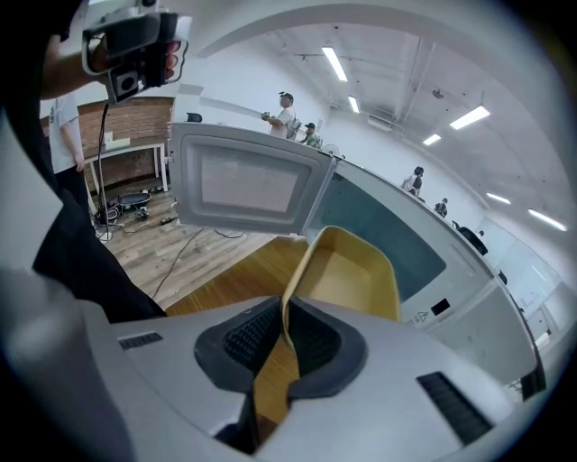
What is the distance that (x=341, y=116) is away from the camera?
13.752 ft

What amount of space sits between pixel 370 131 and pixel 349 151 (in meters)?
1.137

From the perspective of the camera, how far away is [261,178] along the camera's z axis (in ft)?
0.873

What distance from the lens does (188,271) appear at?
942 mm

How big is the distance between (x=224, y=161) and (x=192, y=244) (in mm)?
1260

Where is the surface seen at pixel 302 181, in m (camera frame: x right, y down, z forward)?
(0.030, -0.113, 0.307)

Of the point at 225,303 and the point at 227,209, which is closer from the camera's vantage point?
the point at 225,303

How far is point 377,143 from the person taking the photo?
161.47 inches

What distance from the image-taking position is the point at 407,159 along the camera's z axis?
150.06 inches

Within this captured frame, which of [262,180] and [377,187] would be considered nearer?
[377,187]

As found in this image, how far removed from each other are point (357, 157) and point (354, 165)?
5.624 metres

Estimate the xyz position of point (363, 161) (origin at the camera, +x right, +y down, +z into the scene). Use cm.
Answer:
(282.4, -260.6, 451.5)

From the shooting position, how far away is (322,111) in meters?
4.093

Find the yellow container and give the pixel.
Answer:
(353, 275)

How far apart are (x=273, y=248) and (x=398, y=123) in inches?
249.24

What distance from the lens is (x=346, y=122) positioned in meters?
4.195

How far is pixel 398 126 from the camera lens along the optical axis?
3514 millimetres

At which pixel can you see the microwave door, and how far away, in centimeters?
(248, 180), 26.1 centimeters

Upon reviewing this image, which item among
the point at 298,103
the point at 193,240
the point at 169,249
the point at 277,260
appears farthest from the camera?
the point at 298,103
